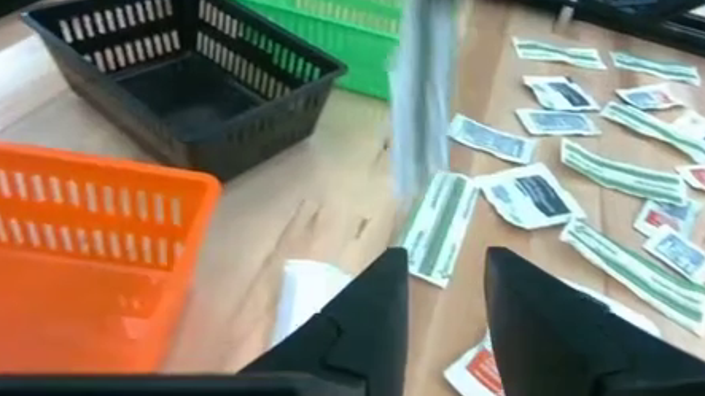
depth of the point at (572, 182) = 34.2 centimetres
camera depth of the point at (408, 390) = 22.4 centimetres
the point at (309, 290) camera distance = 25.6 centimetres
sensor-to-point at (99, 344) distance = 22.4 centimetres
sensor-to-point at (495, 175) distance = 33.6 centimetres
front-most of the point at (669, 358), the point at (107, 59) = The point at (669, 358)
true distance the point at (495, 175) to the point at (572, 182) = 5.7 centimetres
